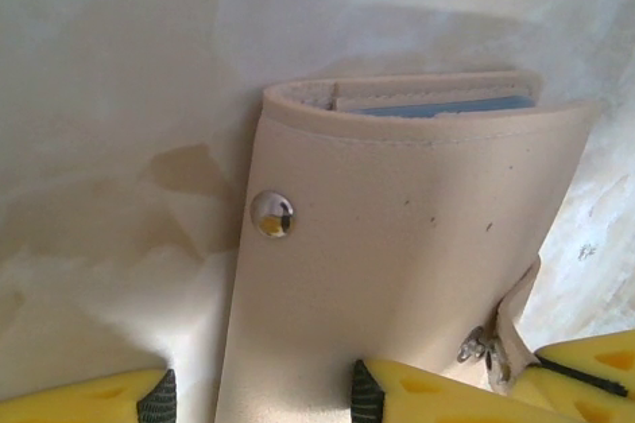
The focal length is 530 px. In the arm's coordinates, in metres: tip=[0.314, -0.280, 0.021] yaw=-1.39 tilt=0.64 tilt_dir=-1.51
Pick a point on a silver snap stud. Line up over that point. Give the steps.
Silver snap stud: pixel (271, 212)
Spot straight below the gripper: (259, 382)
Offset right in the picture: about 0.001 m
Offset up in the picture: about 0.036 m
Picture right, in the arm's axes = (cos(yaw), sin(yaw)) = (cos(-1.39), sin(-1.39)) = (0.180, -0.984)
Picture up, in the arm's axes = (-sin(yaw), cos(yaw)) = (0.984, 0.180)
Move = offset right * picture right + offset up * picture up = 0.001 * (0.180, -0.984) + 0.036 * (0.984, 0.180) = (0.036, 0.005) m
Target = tip + move = (0.314, -0.280) + (0.036, 0.005) = (0.350, -0.275) m
Distance to move = sqrt(0.036^2 + 0.005^2) = 0.036 m
Already lined up (within 0.02 m)? 0.036 >= 0.02, so no
